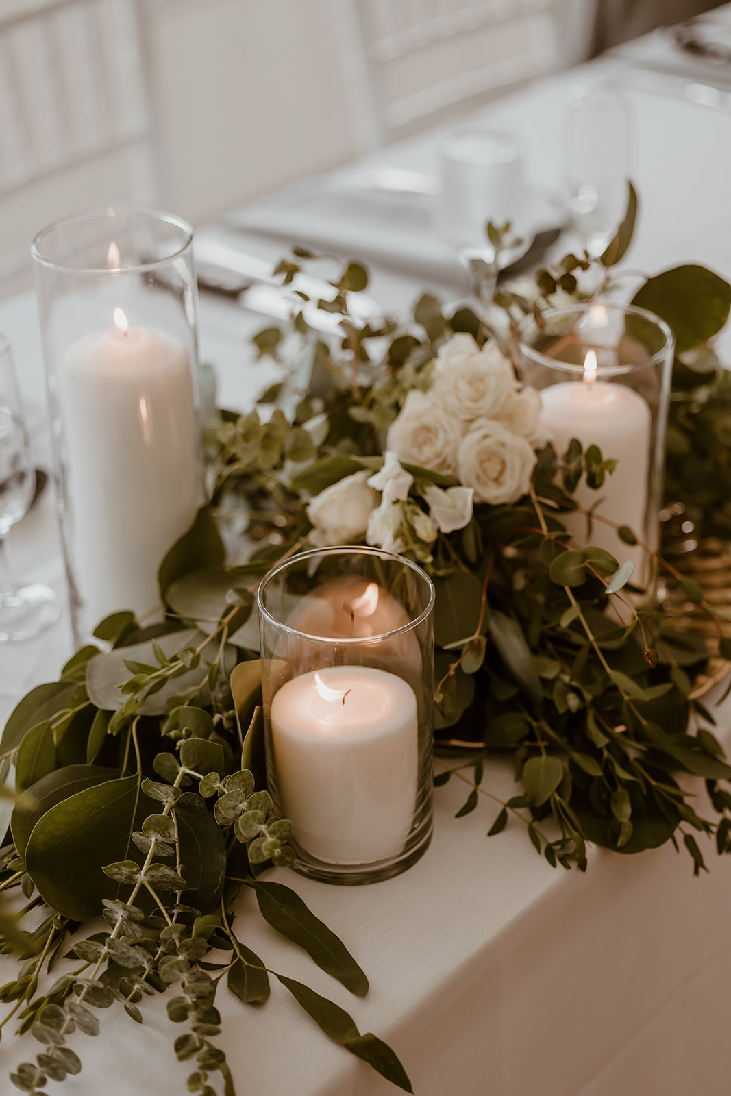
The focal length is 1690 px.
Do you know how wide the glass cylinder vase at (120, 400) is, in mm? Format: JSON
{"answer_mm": 81}
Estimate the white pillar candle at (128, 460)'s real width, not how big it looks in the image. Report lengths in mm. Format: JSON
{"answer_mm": 73}
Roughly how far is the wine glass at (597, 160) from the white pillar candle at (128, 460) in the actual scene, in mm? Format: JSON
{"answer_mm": 544}
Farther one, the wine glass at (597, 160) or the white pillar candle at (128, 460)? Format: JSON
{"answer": "wine glass"}
